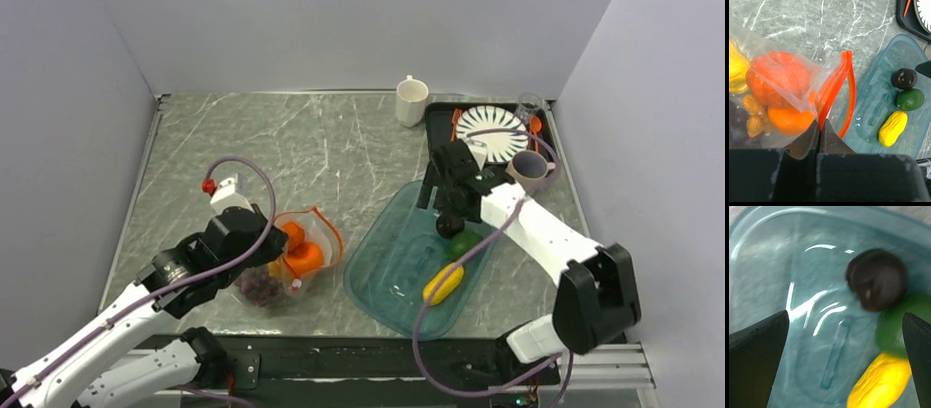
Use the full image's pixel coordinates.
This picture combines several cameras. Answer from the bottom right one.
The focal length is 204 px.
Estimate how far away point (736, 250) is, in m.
0.251
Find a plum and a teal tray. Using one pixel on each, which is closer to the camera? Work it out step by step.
Plum: at (877, 279), depth ≈ 18.9 cm
Teal tray: at (758, 287), depth ≈ 26.2 cm
Depths: 18.9 < 26.2
Closer: plum
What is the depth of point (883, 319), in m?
0.215
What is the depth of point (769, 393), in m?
0.118
